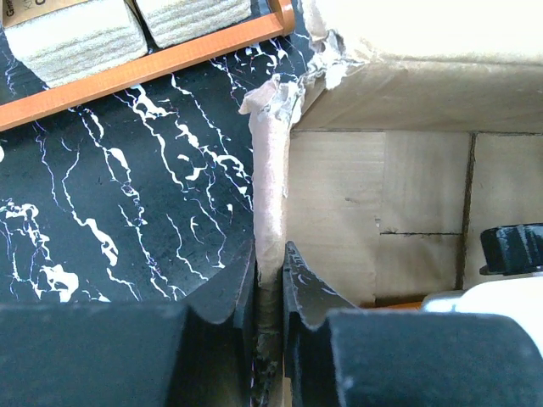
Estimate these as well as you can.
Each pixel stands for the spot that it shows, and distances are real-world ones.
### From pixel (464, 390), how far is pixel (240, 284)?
~70 mm

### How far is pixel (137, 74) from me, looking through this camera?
~312 mm

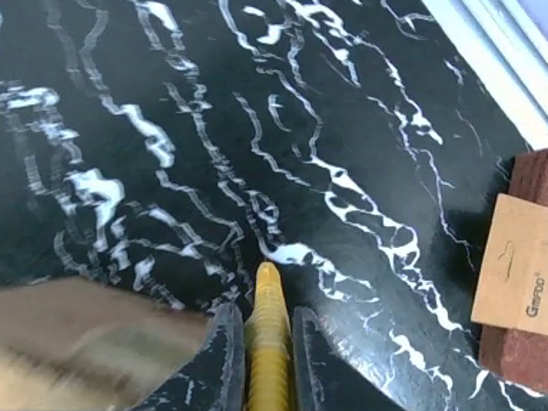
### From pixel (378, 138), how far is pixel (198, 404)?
~330 mm

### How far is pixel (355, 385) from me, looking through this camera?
~90 mm

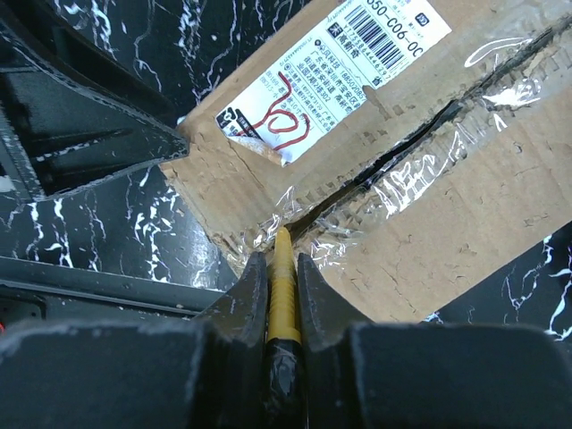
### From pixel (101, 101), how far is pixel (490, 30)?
~199 mm

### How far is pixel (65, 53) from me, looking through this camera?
~193 mm

